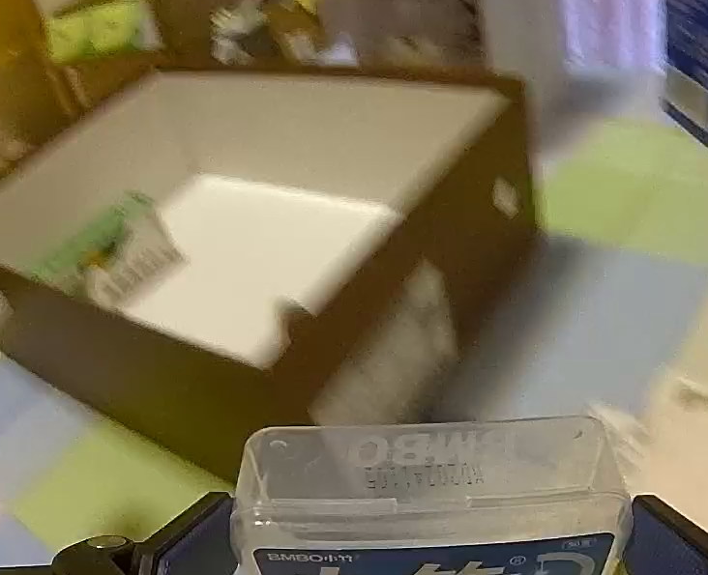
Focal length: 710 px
is the camera less than 6.8 in away from the spot at [513, 402]
True or false?
false
Note to self: check how much farther the spot at [632, 180] is from the camera than the spot at [485, 281].
4.2 in
What's the distance to the spot at [636, 523] from the camera position?
4.5 in
Tell me how far into the scene the spot at [367, 99] sits, measured from the camera.
18.9 in
Who's closer to the camera, the spot at [217, 107] or the spot at [228, 520]?
the spot at [228, 520]
How far do you reckon the spot at [485, 281] is from the spot at [217, 107]?
11.4 in
